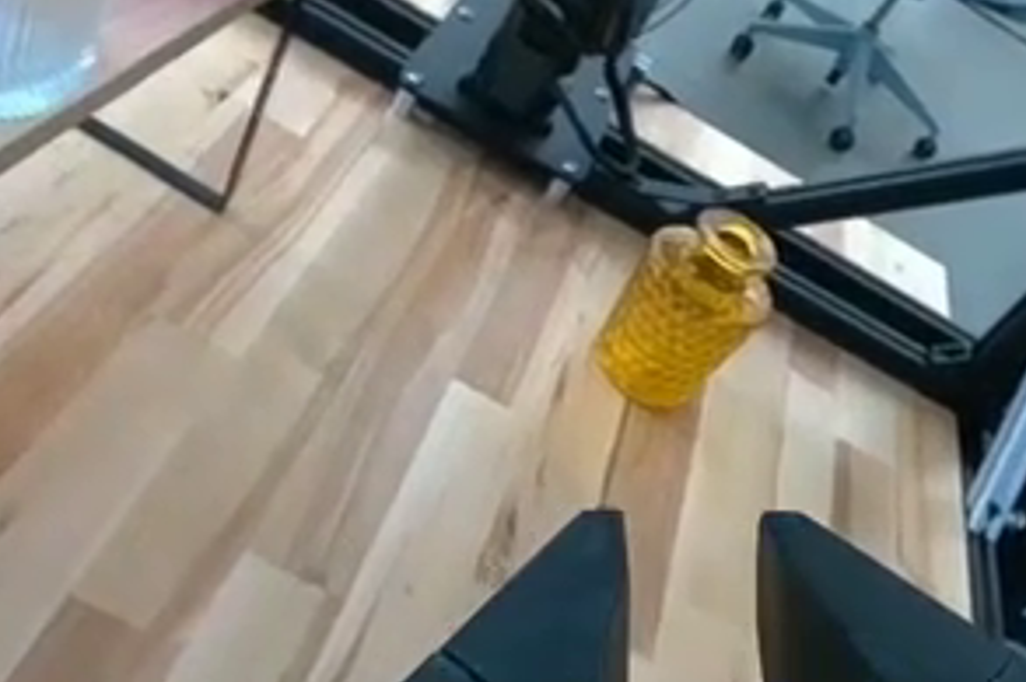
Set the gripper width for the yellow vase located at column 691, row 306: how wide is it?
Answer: It measures about 6.3 cm.
